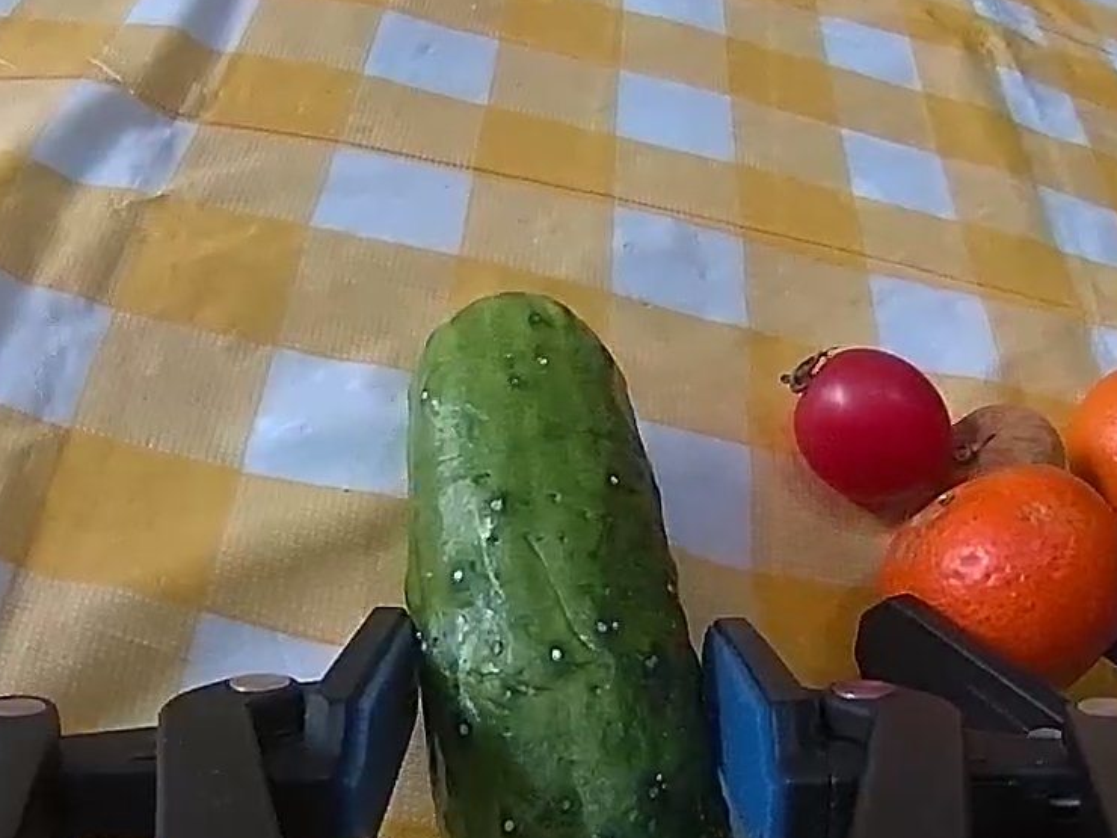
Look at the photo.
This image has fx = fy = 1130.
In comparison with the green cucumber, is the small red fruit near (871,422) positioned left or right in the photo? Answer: right
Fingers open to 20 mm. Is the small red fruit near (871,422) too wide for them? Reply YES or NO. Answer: YES
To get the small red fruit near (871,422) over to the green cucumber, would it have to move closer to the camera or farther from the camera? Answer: closer
